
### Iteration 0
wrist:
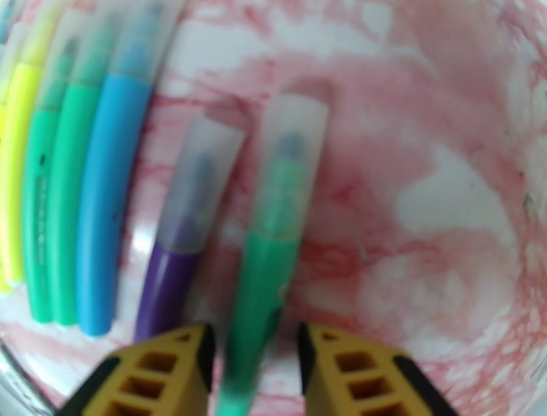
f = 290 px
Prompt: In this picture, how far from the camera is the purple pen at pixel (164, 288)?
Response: 7.9 cm


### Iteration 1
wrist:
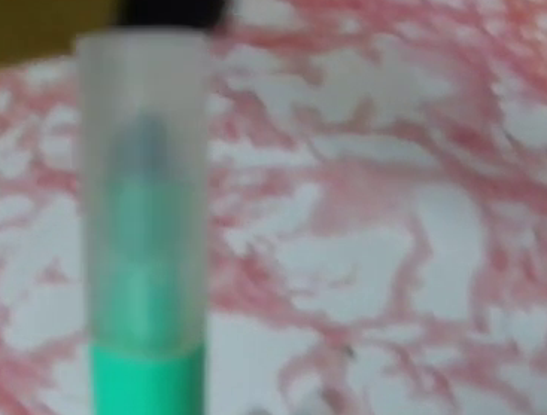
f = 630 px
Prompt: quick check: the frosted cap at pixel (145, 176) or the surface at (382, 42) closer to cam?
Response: the frosted cap at pixel (145, 176)

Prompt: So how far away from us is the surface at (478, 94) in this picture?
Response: 35.5 cm

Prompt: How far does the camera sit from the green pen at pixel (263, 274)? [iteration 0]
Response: 7.6 cm


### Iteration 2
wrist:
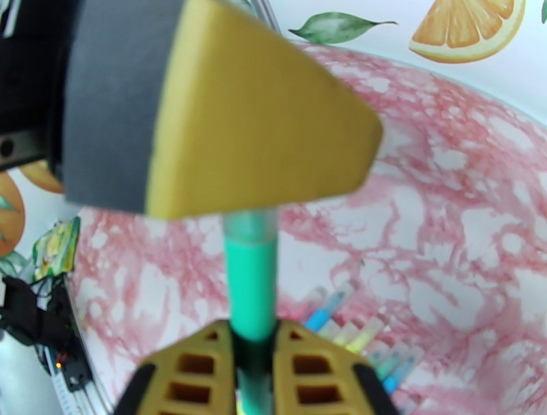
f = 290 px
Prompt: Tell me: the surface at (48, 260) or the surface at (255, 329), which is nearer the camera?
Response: the surface at (255, 329)

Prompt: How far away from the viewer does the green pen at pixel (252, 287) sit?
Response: 7.0 cm

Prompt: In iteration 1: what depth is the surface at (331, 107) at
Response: 37.3 cm

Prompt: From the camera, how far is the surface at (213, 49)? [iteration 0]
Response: 7.5 cm


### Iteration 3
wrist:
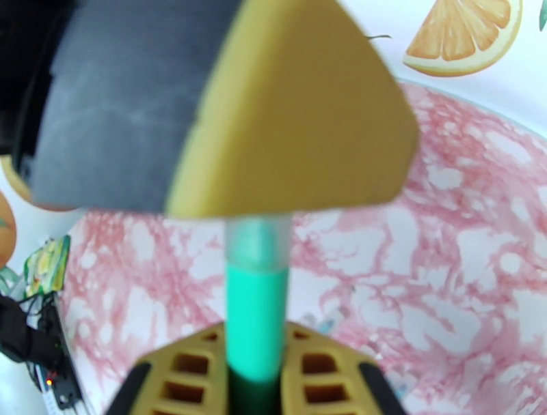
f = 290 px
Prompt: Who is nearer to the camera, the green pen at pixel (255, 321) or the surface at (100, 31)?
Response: the surface at (100, 31)

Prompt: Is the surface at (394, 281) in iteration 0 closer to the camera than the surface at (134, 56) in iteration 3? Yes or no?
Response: no

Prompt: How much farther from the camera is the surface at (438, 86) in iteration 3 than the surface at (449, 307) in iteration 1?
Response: 10.3 cm

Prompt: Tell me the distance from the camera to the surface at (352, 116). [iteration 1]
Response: 36.5 cm

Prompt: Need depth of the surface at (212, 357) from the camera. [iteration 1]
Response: 29.2 cm

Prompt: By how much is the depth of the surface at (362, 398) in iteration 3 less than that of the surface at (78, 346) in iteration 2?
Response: 27.2 cm

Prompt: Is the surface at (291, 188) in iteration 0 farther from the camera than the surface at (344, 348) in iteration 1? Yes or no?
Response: no

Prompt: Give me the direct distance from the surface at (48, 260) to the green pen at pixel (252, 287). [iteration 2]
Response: 56.5 cm

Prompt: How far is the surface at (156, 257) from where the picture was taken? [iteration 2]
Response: 36.8 cm

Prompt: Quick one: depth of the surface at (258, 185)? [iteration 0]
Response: 7.8 cm

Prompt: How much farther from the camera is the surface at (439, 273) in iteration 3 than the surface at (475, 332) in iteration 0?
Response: 13.6 cm

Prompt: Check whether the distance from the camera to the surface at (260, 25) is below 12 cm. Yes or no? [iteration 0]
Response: yes

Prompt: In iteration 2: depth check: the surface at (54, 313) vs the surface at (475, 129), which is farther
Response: the surface at (54, 313)

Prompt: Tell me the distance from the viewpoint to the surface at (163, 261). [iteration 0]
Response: 7.7 cm

